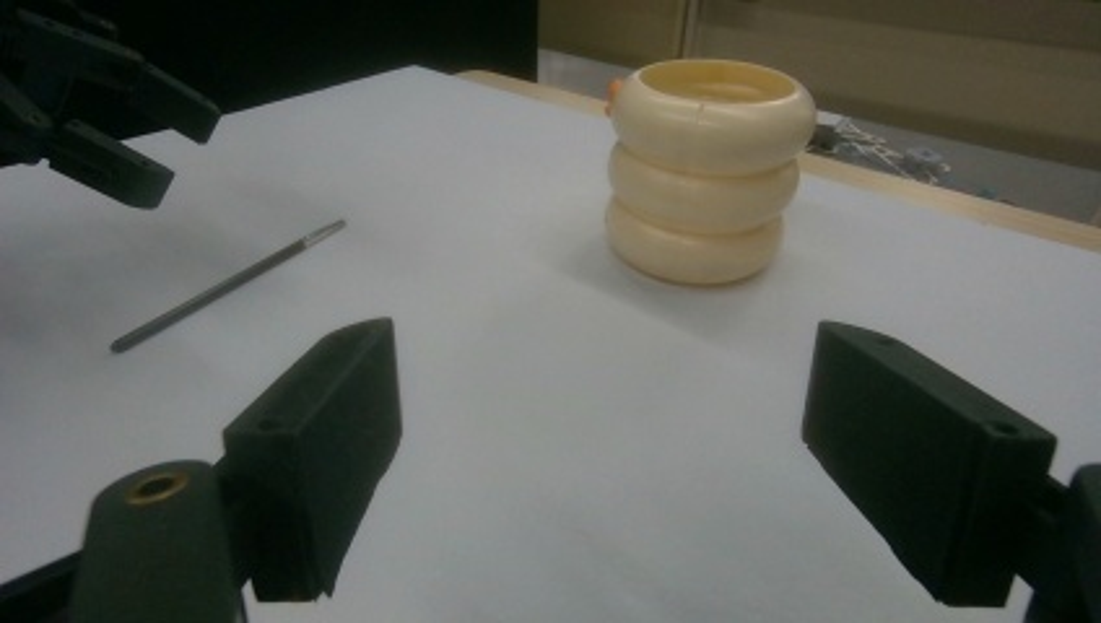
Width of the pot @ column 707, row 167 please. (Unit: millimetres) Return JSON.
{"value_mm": 98}
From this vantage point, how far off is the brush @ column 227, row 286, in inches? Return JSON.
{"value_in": 12.4}
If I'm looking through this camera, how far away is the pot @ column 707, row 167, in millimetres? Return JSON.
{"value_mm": 269}
